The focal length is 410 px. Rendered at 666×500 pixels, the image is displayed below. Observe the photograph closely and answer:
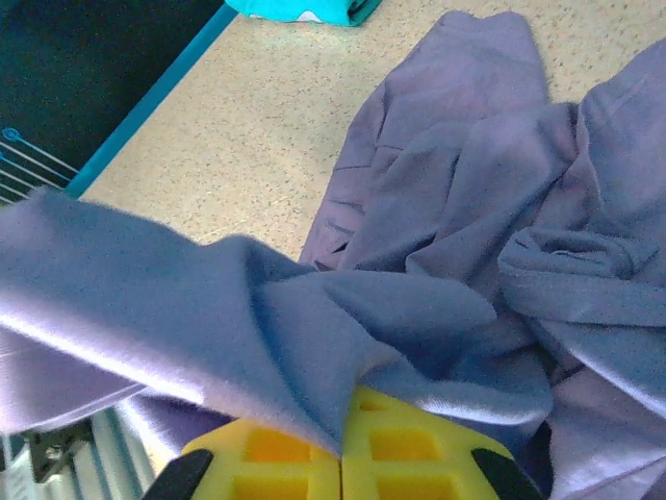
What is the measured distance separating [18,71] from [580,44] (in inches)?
25.35

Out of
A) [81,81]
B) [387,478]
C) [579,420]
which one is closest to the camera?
[387,478]

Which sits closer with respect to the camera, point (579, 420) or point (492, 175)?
point (579, 420)

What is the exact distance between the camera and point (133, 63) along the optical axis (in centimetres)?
59.9

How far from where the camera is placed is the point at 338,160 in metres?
0.356

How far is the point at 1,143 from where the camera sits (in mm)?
557

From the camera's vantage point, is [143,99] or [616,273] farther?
[143,99]

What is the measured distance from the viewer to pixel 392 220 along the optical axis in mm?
273

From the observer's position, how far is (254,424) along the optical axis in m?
0.071

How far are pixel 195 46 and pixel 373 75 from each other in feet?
1.166

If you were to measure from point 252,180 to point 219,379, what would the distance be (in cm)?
37.4

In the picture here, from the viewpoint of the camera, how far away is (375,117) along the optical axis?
34.4cm

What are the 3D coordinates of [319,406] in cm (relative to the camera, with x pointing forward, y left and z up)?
(7.2, 0.3, -2.7)

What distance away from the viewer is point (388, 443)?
7.2 cm

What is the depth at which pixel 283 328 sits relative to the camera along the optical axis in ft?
0.272

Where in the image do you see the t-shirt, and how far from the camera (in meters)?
[458, 208], 0.251 meters

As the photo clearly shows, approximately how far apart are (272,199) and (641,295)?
0.298 metres

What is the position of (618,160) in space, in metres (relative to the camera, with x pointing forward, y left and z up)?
(0.231, -0.163, 0.053)
